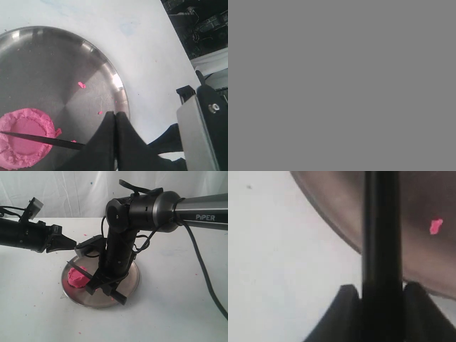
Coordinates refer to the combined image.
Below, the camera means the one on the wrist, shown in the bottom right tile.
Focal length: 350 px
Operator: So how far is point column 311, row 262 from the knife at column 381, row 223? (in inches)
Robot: 3.6 inches
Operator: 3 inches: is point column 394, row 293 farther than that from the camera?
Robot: yep
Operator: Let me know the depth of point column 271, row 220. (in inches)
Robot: 7.8 inches
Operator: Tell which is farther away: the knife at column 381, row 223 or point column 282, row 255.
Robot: point column 282, row 255
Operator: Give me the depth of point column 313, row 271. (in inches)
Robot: 7.9 inches
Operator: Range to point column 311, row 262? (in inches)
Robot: 7.9 inches
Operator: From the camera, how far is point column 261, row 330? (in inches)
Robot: 8.6 inches
